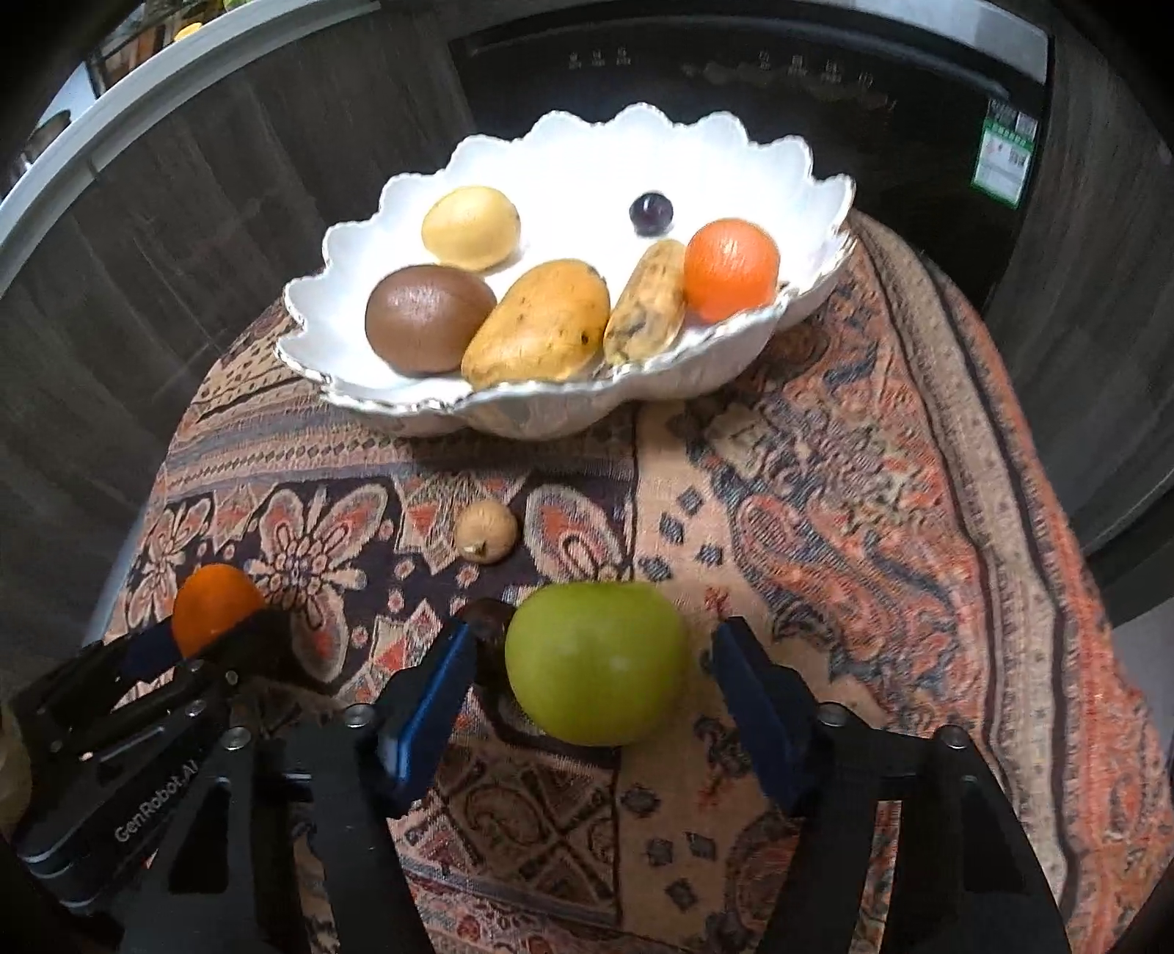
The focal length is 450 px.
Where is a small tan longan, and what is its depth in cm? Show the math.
Pixel: (484, 531)
Opposite edges: (453, 531), (520, 531)
Span in pixels = 520 - 453 = 67 px
Actual span ≈ 2.3 cm
Distance from the camera = focal length · actual span / span in pixels = 450 · 2.3 / 67 = 15.4 cm
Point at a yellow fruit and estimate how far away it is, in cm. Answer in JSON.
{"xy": [471, 227], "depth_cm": 21.2}
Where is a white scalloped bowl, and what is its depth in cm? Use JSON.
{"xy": [558, 407], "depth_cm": 12.0}
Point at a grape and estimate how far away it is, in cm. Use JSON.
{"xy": [651, 213], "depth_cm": 22.0}
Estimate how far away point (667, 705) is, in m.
0.104
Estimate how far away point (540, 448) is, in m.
0.181
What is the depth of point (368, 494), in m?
0.189
